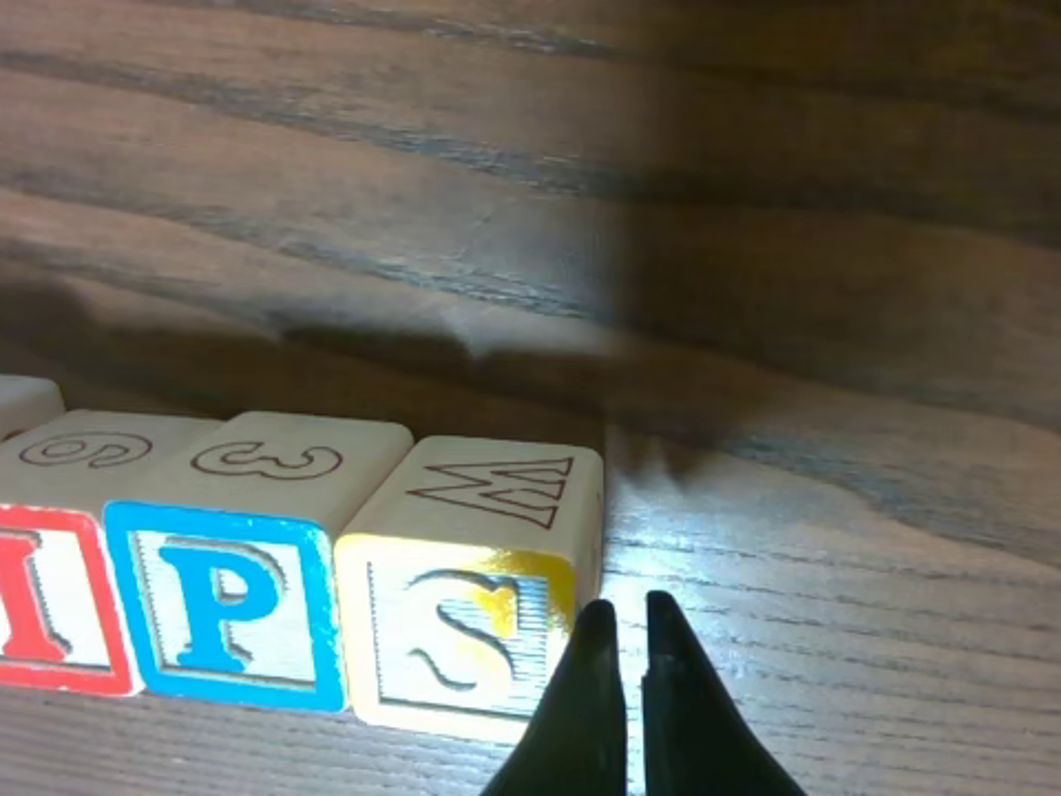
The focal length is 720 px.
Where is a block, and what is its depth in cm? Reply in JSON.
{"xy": [219, 529], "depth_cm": 8.9}
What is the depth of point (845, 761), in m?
0.13
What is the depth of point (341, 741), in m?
0.14
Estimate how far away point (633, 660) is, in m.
0.12
